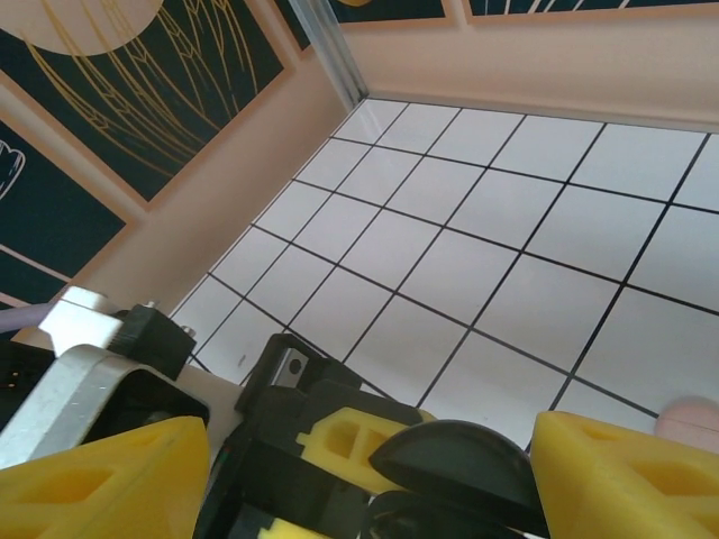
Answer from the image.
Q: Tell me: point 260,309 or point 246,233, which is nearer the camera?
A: Point 260,309.
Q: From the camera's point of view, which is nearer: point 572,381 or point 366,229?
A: Point 572,381.
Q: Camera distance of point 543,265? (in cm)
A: Approx. 44.1 centimeters.
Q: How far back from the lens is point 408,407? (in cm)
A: Approx. 13.4 centimeters.
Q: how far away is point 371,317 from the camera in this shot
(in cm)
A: Approx. 49.4 centimeters.
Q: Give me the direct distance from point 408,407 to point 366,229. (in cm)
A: Approx. 45.6 centimeters.
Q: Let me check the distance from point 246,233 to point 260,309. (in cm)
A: Approx. 16.2 centimeters.
